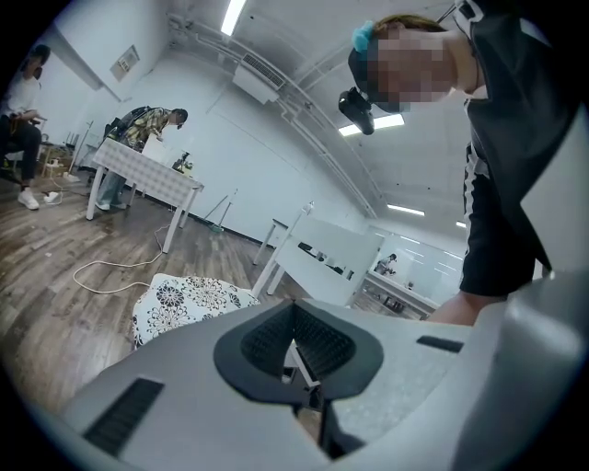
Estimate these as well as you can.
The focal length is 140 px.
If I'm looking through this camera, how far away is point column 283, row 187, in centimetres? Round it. Somewhere near 336 cm.
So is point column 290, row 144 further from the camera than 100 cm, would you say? yep
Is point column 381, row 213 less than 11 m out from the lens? yep
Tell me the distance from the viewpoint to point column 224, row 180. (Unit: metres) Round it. 2.63 m or so.
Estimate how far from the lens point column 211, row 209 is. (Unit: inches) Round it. Around 105 in.
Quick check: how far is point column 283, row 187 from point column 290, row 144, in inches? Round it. Approximately 43 in.
